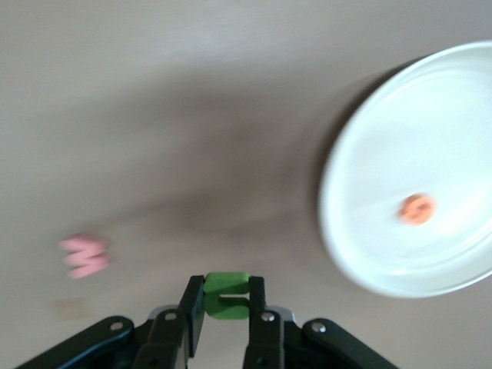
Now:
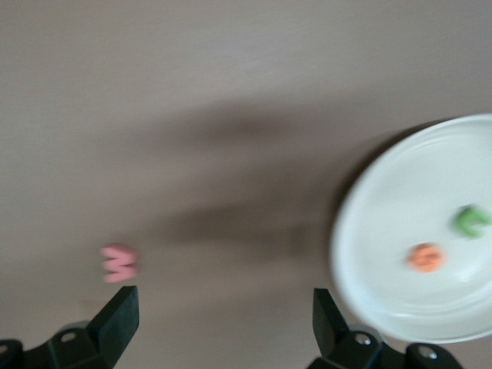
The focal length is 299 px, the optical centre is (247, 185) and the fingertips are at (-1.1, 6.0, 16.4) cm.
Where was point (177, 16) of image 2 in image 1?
out of view
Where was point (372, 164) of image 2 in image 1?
[356, 113]
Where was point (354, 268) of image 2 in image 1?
[344, 231]
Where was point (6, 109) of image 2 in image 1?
out of view
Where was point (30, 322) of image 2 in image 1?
out of view
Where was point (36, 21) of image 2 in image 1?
out of view
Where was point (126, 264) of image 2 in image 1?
[94, 255]
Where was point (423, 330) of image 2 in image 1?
[420, 284]
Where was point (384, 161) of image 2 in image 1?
[369, 106]
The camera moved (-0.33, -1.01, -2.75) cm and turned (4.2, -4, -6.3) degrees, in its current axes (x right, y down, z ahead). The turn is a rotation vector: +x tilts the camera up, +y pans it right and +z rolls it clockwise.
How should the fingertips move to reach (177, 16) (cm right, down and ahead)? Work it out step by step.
Match in image 1: out of view, so can't triangulate
Depth by eye ≈ 21.4 cm
Right of the camera ≈ -5.1 cm
Down from the camera ≈ -12.3 cm
From the fingertips = (right, down, depth) - fingertips = (-5.1, -12.3, 21.4) - (-1.1, 6.0, 16.4) = (-4.0, -18.3, 5.0) cm
If I closed now, would that point be between the fingertips? no
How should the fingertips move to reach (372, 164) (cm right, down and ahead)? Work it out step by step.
Match in image 1: (356, 113)
Lens distortion: small
Without the rotation = (356, 113) rotated by (-4.2, 4, 6.3) degrees = (385, 148)
Parallax in y = 148 - 164 = -16 px
Pixels from centre = 148 - 185 = -37 px
Depth = (focal length · move down - pixels from centre · move ahead) / parallax = (299 · (-1.01) - (-37) · (-2.75)) / (-16) = (-301.99 - 101.75) / (-16) = -403.74 / (-16) = 25.2 cm
Right of the camera = (x - centre x) · depth / focal length = (372 - 247) · 25.2 / 299 = 10.5 cm
Down from the camera = (y - centre y) · depth / focal length = (164 - 185) · 25.2 / 299 = -1.8 cm
From the fingertips = (right, down, depth) - fingertips = (10.5, -1.8, 25.2) - (-1.1, 6.0, 16.4) = (11.6, -7.8, 8.8) cm
If I closed now, would that point be between the fingertips? no
